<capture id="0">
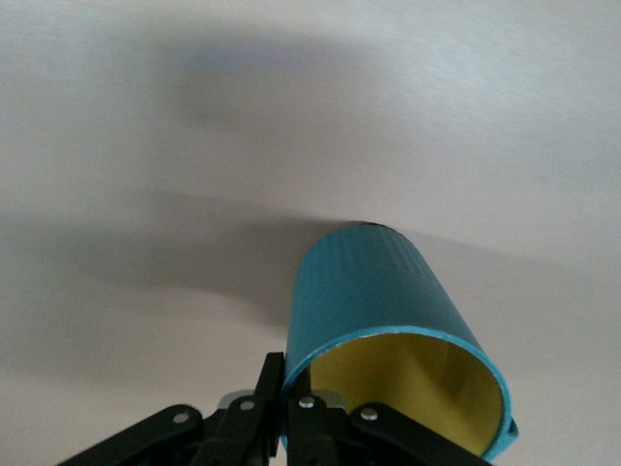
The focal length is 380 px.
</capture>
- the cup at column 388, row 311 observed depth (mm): 124
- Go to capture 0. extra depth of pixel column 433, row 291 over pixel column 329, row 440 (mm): 53
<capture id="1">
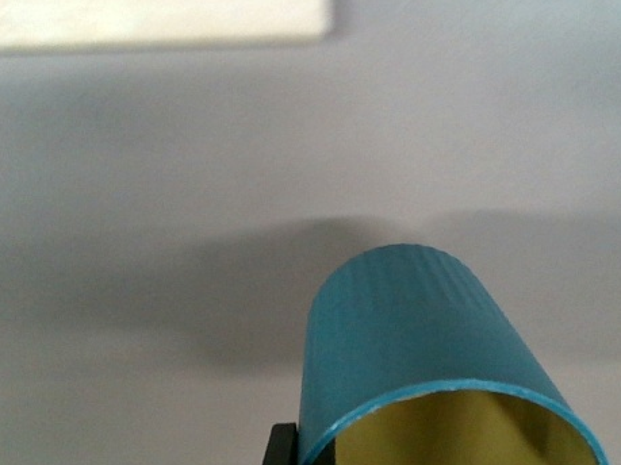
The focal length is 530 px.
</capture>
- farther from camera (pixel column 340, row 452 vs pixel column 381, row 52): pixel column 381, row 52
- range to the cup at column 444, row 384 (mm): 113
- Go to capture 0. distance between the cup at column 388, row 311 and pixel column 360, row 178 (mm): 81
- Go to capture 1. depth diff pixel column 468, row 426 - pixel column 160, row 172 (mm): -68
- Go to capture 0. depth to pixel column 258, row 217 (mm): 198
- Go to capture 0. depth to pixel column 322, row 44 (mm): 163
